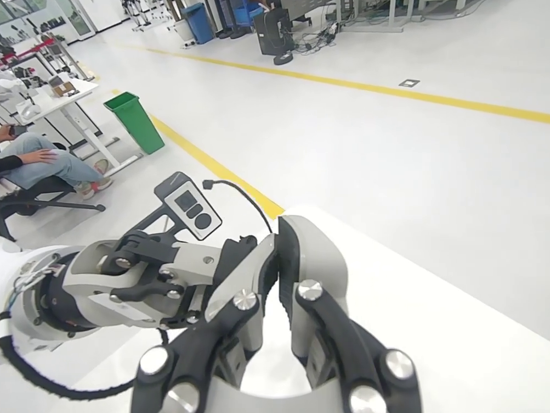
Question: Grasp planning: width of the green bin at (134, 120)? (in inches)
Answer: About 9.0 inches

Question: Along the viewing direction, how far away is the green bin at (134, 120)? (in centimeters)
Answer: About 210.4 centimeters

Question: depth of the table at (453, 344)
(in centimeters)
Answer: About 31.4 centimeters

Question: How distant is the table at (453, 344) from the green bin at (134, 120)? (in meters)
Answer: About 2.556 meters

